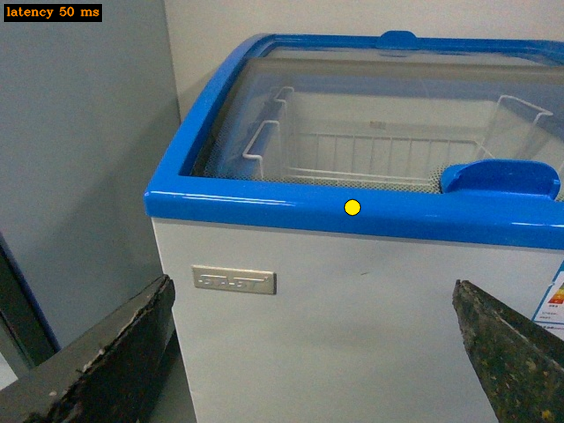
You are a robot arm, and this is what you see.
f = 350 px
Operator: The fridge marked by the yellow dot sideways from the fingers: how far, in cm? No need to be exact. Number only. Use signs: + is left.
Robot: -4
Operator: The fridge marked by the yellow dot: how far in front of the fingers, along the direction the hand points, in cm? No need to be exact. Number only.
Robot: 14
